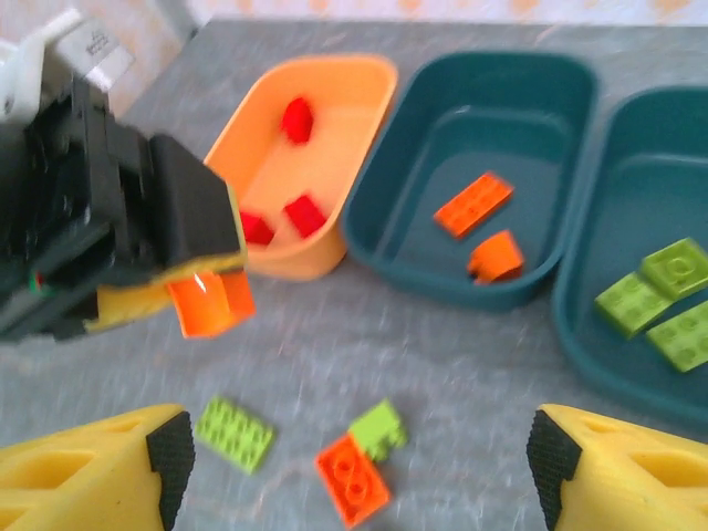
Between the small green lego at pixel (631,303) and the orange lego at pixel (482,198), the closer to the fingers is the small green lego.
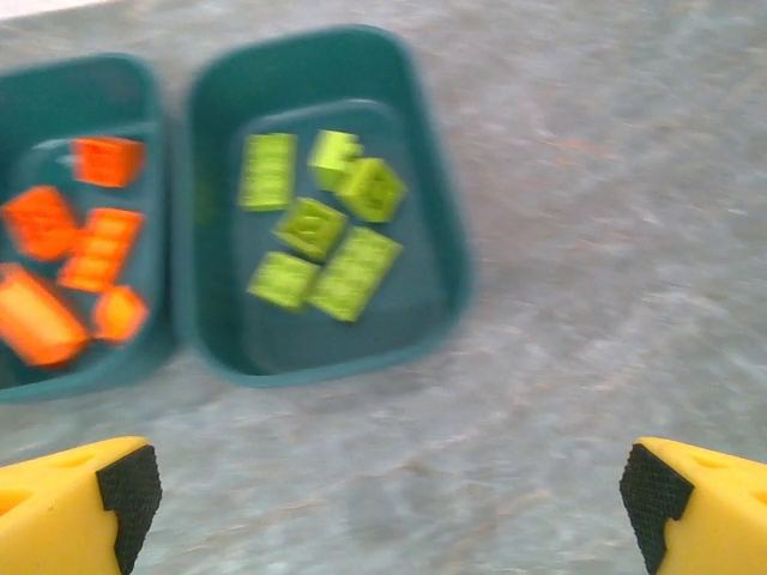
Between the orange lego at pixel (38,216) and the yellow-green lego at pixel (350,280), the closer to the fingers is the yellow-green lego.
